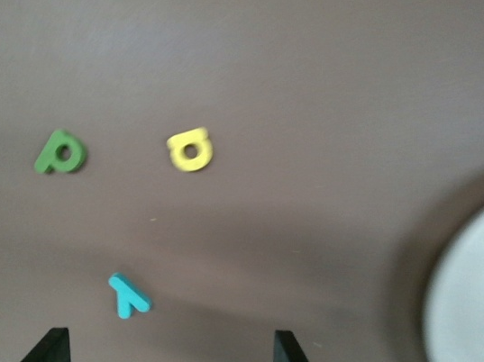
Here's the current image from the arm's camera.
Figure out the distance from the fingertips to the beige plate at (459,347).
Answer: ~0.211 meters
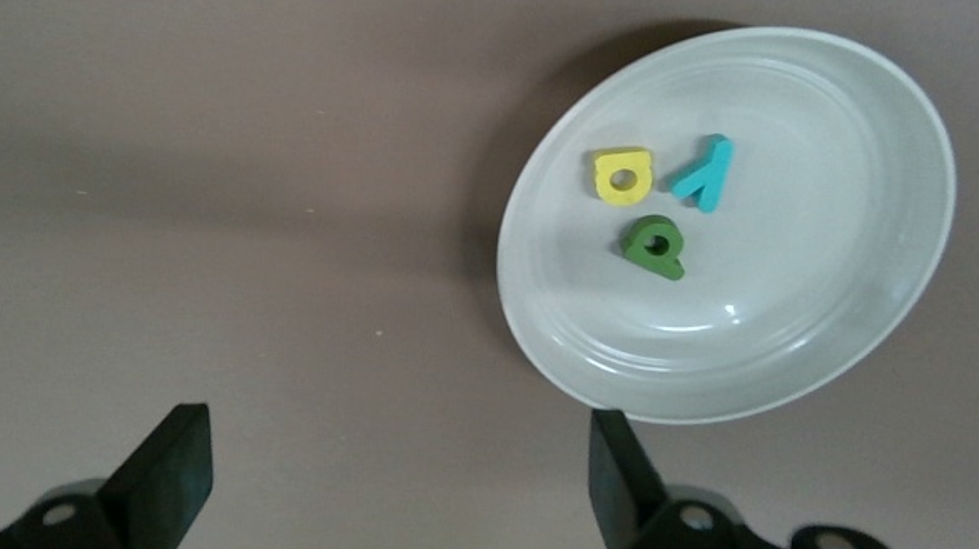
Figure out the distance from the fingertips to the beige plate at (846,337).
Answer: ~0.254 meters
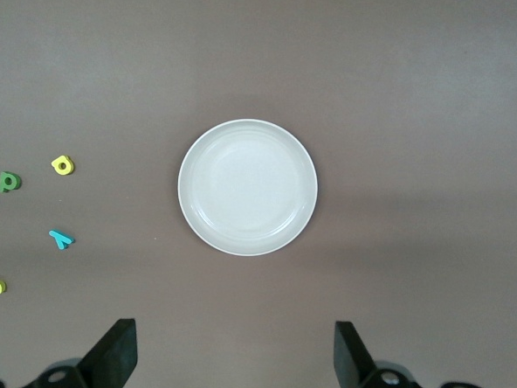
Figure out the distance from the fingertips to the beige plate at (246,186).
Answer: ~0.346 meters
